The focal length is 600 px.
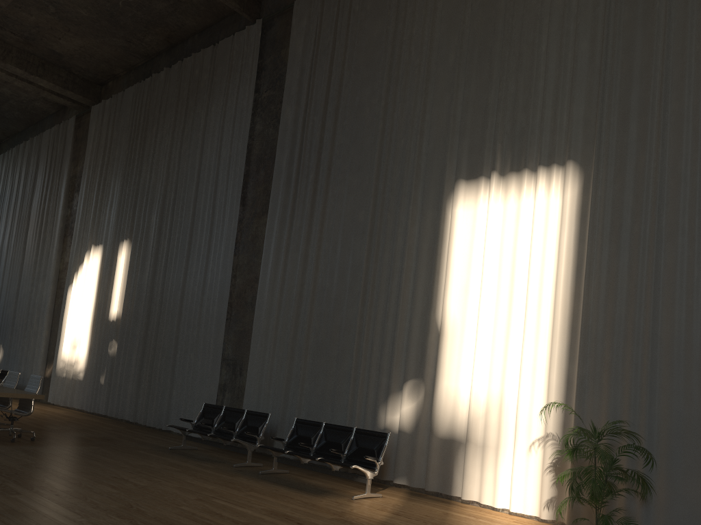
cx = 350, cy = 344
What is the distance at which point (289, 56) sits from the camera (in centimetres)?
1154

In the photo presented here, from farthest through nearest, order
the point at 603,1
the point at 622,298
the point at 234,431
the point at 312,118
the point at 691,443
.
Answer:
the point at 312,118 > the point at 234,431 > the point at 603,1 > the point at 622,298 > the point at 691,443

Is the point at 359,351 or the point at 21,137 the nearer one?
the point at 359,351

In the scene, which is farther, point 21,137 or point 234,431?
point 21,137

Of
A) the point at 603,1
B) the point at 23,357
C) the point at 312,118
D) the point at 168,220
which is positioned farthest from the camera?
the point at 23,357

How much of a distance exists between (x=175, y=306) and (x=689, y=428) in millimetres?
10154

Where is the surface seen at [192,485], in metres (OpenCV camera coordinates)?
(-1.89, 1.69, 7.17)

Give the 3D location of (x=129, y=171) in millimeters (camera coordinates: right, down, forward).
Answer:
(-5646, -4400, 15385)

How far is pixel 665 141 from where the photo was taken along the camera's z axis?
676 centimetres

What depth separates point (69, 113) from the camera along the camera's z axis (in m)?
19.0

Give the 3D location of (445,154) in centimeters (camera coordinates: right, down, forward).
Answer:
(138, -276, 873)

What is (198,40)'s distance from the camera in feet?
46.7

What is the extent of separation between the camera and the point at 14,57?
623 inches

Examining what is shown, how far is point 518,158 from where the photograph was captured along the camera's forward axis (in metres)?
7.96

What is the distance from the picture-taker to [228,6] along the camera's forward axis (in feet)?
40.0

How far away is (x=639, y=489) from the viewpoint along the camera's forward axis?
21.2 feet

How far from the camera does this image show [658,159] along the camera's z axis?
22.1ft

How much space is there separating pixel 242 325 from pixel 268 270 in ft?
4.22

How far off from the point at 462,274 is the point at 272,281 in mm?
3990

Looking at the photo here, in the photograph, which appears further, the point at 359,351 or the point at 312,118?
the point at 312,118

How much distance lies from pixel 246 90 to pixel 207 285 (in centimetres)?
409

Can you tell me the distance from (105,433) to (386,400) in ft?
19.2

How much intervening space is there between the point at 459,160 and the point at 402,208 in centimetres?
112
